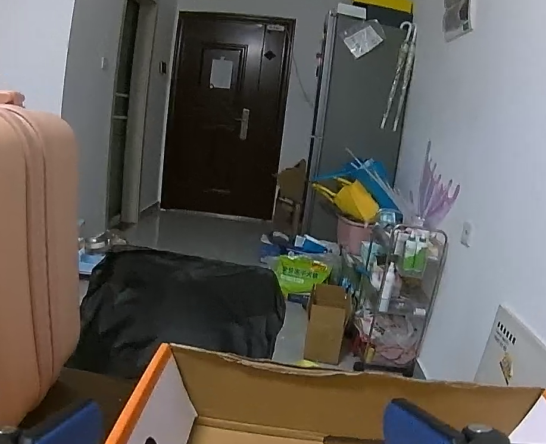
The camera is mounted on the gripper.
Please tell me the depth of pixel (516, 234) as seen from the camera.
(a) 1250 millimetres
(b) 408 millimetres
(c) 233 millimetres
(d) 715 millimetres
(a) 1250 millimetres
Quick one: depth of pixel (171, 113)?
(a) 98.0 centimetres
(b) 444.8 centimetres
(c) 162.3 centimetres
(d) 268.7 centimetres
(b) 444.8 centimetres
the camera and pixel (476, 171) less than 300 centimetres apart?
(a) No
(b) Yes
(b) Yes
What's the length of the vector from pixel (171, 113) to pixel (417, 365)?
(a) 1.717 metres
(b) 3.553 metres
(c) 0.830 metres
(b) 3.553 metres
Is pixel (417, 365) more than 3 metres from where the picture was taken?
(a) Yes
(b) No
(b) No
